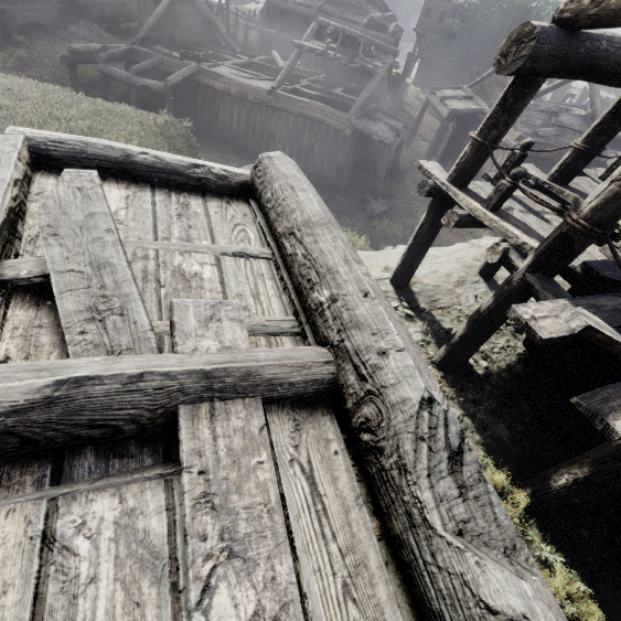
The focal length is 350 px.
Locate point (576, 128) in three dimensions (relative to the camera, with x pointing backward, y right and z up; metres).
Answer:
(-19.17, 14.50, 9.94)

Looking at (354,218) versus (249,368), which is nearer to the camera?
(249,368)

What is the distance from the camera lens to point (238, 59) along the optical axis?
78.8ft

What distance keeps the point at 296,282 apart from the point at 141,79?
21.8 metres

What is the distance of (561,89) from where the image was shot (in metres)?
42.9

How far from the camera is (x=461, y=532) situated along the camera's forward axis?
1.46 meters

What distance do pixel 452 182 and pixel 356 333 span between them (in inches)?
206

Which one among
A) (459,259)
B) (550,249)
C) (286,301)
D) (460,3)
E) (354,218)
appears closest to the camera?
(286,301)

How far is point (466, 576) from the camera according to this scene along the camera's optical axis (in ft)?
4.31

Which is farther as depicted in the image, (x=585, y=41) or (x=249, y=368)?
(x=585, y=41)

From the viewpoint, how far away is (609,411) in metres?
3.32

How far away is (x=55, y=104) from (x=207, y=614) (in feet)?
51.5

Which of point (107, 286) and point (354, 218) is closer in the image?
point (107, 286)

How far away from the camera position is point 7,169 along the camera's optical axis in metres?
2.25

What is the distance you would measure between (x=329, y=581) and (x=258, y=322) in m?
1.40

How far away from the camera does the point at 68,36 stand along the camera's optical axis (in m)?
24.8

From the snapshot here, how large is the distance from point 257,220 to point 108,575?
8.55ft

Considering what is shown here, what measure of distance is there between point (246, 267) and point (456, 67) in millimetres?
43687

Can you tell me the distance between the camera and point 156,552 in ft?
4.47

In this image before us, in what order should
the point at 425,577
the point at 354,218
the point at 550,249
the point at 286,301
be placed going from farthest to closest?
the point at 354,218 → the point at 550,249 → the point at 286,301 → the point at 425,577

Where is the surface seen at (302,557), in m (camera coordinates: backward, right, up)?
(-1.44, -0.03, -1.00)

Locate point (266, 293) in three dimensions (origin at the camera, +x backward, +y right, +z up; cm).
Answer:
(-257, -32, 12)

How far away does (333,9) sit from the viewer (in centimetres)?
2983
